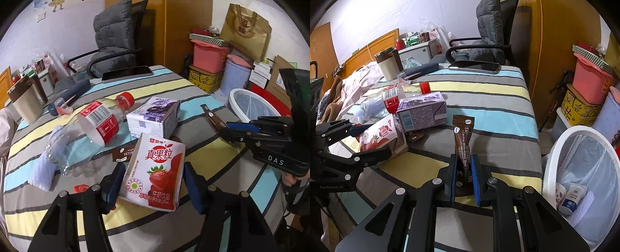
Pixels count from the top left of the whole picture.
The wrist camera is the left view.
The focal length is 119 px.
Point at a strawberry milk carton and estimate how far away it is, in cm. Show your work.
Location: (155, 172)
Opposite edges: (128, 165), (181, 179)
Apparent size = √((181 − 128)² + (179 − 165)²) = 55 px
Real size ≈ 5.0 cm
Depth = focal length × real size ÷ apparent size = 119 × 5.0 ÷ 55 = 10.8 cm
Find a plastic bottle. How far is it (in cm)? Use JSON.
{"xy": [91, 131], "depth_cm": 12.3}
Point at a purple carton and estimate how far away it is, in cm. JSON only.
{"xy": [155, 118], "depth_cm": 13.2}
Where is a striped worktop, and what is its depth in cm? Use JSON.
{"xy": [196, 91], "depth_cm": 26.8}
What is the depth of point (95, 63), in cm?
32.9
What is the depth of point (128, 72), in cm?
33.7
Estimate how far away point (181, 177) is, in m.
0.103
